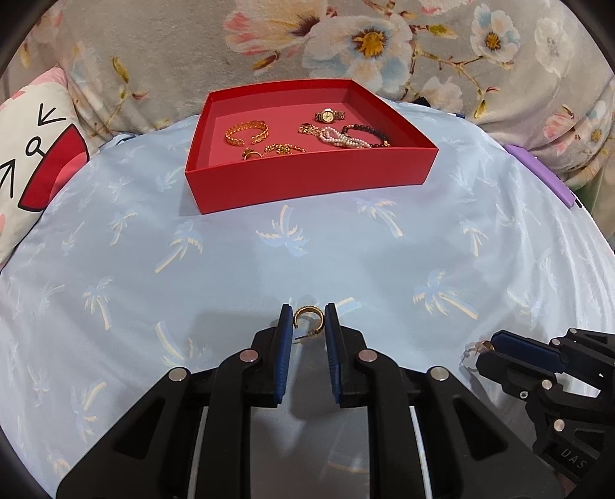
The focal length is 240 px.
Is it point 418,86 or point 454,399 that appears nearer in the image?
point 454,399

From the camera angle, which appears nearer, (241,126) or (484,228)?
(484,228)

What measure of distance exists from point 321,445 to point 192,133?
1.360ft

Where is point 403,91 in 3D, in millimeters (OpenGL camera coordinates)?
(214, 350, -409)

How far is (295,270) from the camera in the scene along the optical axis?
0.528ft

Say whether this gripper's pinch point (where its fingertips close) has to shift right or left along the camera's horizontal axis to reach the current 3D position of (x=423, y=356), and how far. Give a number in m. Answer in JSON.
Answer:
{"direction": "right", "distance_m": 0.069}

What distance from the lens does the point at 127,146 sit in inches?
11.65

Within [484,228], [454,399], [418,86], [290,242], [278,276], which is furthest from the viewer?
[418,86]

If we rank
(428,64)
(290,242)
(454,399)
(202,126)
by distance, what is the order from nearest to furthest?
(454,399) → (290,242) → (202,126) → (428,64)

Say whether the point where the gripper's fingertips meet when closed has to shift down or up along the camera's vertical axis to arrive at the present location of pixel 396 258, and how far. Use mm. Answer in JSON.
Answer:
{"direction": "up", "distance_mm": 27}

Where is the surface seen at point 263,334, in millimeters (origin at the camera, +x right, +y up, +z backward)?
(-19, -37, -96)

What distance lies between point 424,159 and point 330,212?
0.382ft

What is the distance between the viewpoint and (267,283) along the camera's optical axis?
153 mm

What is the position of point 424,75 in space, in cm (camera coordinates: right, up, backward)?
(25.5, 37.8, -36.4)

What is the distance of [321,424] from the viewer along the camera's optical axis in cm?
9.4

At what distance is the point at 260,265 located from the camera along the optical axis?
6.42 inches

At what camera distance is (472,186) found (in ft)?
0.826

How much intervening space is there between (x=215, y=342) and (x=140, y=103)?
0.491 meters

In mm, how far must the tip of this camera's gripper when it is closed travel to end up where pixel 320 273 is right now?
36

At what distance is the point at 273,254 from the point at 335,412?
113 millimetres

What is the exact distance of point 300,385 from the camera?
0.109 m

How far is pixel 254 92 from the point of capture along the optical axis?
314 millimetres

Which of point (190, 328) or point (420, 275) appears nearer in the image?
point (190, 328)

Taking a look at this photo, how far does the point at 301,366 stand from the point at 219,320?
56 millimetres

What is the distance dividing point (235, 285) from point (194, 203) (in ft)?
0.359

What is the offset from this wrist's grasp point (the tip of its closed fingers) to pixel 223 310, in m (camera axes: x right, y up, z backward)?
(-0.052, -0.004, -0.007)

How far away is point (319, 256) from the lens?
0.170 metres
